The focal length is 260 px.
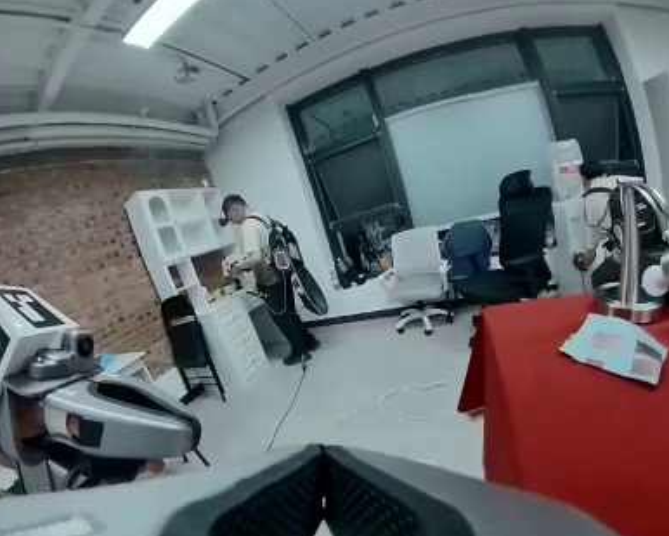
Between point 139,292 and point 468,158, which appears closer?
point 139,292

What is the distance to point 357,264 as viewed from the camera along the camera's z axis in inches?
122.60

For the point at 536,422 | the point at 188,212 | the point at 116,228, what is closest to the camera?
the point at 536,422

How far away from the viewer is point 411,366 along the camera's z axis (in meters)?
1.707

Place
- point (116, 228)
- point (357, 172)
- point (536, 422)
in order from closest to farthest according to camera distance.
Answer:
point (536, 422) < point (116, 228) < point (357, 172)

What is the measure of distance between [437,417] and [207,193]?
2.870 m

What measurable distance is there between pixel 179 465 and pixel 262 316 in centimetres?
180.0

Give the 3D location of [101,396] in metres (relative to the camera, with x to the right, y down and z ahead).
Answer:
(-0.157, 0.079, 0.124)

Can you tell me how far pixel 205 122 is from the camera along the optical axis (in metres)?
2.693

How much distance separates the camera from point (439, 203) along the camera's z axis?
266.4 cm

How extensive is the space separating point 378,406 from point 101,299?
87.04 inches

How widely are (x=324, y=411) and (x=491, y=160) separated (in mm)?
2743

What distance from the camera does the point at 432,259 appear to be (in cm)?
232.6

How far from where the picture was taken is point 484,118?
2348 mm

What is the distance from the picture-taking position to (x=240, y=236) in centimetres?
293.0

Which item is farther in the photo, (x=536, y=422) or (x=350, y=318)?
(x=350, y=318)

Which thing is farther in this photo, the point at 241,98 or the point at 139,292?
the point at 241,98

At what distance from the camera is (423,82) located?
2.475 metres

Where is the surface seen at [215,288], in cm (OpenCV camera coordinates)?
(-128.7, 19.7, 268.2)

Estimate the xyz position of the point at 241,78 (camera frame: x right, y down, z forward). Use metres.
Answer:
(-0.937, -2.037, 2.476)

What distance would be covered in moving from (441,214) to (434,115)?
39.98 inches

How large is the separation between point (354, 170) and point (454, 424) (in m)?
2.572

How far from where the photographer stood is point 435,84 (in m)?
2.441
